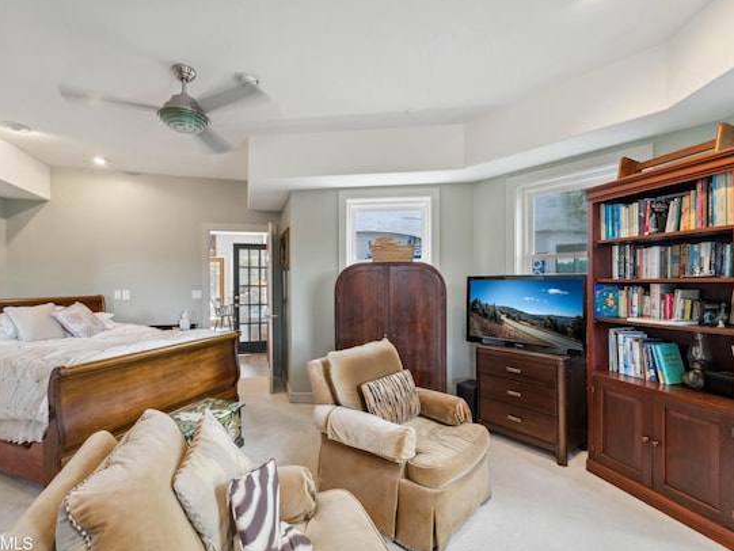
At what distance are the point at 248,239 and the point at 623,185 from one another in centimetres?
623

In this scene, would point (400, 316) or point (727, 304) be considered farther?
point (400, 316)

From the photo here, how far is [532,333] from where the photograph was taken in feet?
9.97

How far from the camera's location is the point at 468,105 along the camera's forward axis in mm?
2978

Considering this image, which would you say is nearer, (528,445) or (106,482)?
(106,482)

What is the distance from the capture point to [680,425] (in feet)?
7.00

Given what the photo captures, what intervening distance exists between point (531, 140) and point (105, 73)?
3.16 m

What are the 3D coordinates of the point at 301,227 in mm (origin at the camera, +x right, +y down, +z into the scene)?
(-761, -547, 3940)

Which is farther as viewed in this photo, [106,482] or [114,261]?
[114,261]

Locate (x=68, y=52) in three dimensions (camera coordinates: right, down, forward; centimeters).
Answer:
(-185, -137, 204)

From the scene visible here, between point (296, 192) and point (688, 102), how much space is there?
10.5 feet

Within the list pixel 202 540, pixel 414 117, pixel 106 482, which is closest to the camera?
pixel 106 482

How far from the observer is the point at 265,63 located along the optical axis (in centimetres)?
225

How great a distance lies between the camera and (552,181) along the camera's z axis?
130 inches

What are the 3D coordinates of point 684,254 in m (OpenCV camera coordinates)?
(1.92, -0.13, 2.27)

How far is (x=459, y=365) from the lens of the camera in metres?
3.81

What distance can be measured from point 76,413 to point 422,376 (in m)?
2.69

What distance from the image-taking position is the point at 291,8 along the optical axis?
5.95 ft

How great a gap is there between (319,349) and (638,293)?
2.89 metres

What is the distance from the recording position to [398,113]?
307cm

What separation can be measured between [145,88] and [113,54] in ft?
1.25

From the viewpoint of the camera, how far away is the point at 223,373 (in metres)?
3.32

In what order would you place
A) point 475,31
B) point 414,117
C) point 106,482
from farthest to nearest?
point 414,117
point 475,31
point 106,482
